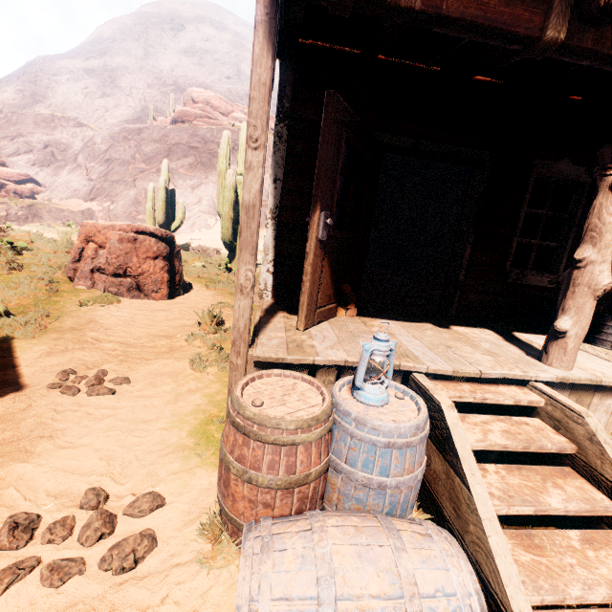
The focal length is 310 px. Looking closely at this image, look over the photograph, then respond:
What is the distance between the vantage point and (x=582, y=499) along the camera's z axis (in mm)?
2061

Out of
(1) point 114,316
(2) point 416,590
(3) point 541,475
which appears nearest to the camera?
(2) point 416,590

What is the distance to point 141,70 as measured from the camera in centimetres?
6806

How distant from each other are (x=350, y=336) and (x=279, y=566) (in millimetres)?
2137

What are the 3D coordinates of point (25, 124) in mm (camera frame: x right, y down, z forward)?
(-43366, -27999, 47281)

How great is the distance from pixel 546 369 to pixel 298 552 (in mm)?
2877

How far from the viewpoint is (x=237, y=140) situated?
3350 cm

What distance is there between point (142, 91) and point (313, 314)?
275 ft

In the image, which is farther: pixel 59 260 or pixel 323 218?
pixel 59 260

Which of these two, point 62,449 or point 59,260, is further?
point 59,260

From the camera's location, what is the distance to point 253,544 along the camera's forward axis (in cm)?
134

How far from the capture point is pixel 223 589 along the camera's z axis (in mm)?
1594

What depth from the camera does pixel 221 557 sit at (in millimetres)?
1759

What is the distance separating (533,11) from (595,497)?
10.7 feet

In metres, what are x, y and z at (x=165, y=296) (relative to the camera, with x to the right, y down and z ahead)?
(-3.10, -0.20, 6.77)

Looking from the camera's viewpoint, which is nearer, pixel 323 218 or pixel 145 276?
pixel 323 218

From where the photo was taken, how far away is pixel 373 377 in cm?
196

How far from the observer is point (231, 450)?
172 cm

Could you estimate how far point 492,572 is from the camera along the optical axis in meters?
1.60

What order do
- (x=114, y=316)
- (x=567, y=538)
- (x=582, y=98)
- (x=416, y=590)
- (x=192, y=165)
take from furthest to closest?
(x=192, y=165) > (x=114, y=316) > (x=582, y=98) > (x=567, y=538) > (x=416, y=590)

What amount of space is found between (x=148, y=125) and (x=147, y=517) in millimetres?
47617

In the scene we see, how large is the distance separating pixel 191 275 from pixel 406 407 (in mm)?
8794

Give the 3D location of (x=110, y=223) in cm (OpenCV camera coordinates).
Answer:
(-411, -174, 643)
